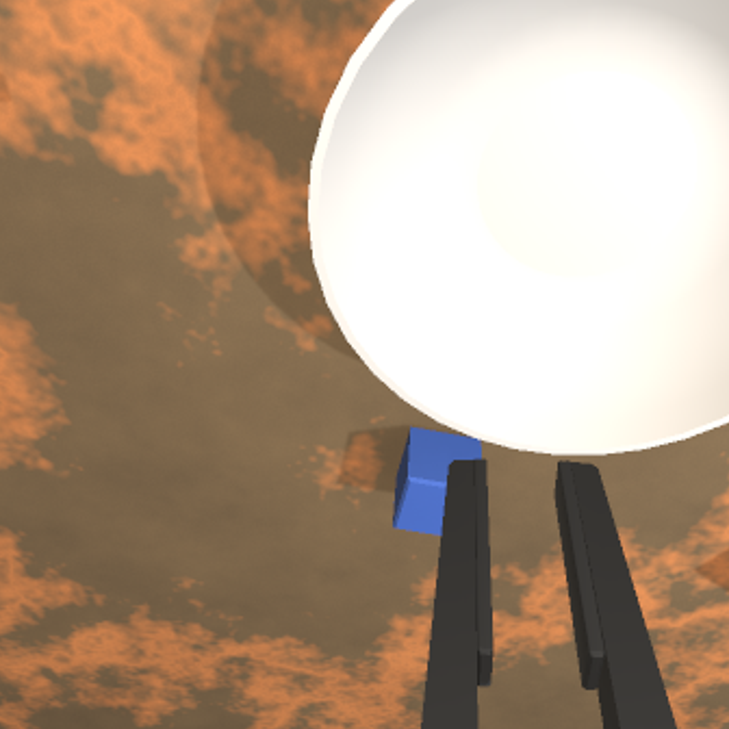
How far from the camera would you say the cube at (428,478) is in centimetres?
28.4 centimetres.
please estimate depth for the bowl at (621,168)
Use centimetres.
22.2 centimetres.
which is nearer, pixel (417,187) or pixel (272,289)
Pixel (417,187).
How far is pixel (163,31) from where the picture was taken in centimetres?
21.6 centimetres.
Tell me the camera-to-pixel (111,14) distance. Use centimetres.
21.5 centimetres.
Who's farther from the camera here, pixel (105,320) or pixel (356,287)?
Pixel (105,320).
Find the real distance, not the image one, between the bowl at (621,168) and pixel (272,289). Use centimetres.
13.8 centimetres.
